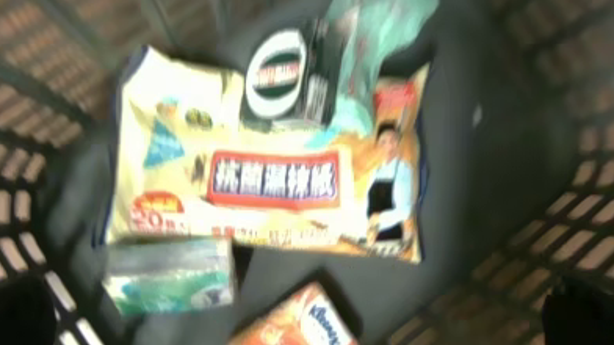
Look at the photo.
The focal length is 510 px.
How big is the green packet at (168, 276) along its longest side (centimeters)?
Approx. 7.4 centimeters

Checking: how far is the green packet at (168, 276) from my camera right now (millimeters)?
Approx. 296 millimeters

